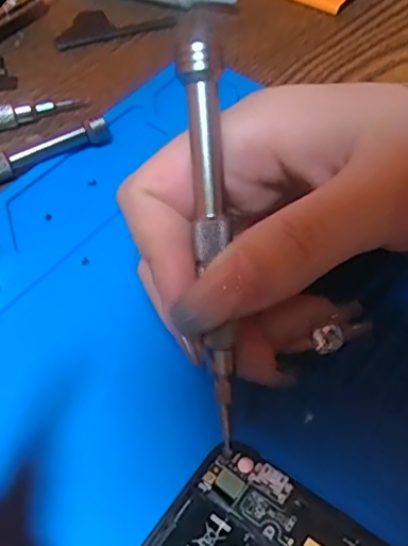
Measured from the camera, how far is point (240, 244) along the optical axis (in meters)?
0.14

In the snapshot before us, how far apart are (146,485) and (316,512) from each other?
0.05 m

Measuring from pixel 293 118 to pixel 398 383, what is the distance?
0.289 ft

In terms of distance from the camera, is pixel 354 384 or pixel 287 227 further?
pixel 354 384

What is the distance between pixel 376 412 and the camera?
176 mm

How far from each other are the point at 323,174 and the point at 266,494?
0.09 metres

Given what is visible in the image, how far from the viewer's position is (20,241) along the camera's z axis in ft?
0.71

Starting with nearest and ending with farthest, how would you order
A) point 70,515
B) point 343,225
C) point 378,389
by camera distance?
point 343,225 < point 70,515 < point 378,389

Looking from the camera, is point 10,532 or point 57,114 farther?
point 57,114

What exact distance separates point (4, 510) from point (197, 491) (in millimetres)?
53

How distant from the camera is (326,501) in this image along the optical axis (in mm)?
161

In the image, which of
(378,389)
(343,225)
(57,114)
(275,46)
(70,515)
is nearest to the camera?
(343,225)

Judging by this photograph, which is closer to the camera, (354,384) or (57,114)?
(354,384)

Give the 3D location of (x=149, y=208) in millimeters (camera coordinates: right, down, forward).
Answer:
(-14, -16, 152)

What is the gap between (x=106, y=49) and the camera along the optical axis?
0.947 feet

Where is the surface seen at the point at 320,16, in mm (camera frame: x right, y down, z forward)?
(57, -126, 300)

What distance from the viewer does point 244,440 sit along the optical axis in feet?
0.56

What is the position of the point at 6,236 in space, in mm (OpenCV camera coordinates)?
(-72, -13, 217)

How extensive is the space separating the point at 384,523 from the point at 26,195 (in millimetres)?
168

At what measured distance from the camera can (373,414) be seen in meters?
0.17

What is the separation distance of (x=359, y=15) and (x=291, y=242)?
0.21 m

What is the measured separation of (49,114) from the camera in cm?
25.8

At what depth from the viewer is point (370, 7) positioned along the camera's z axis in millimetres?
308
